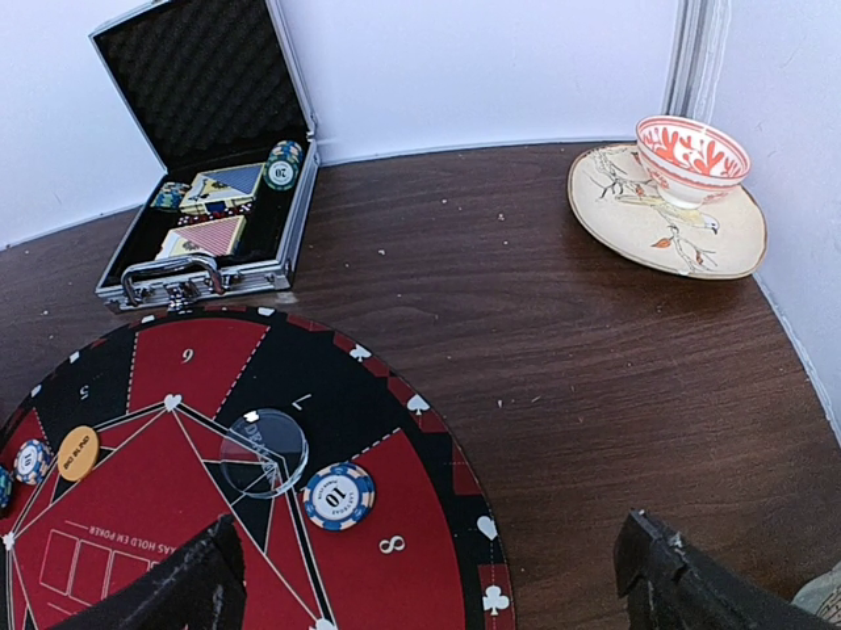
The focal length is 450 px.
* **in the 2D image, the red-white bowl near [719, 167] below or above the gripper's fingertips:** above
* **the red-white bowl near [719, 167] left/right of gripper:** right
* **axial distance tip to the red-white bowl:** 32.3 centimetres
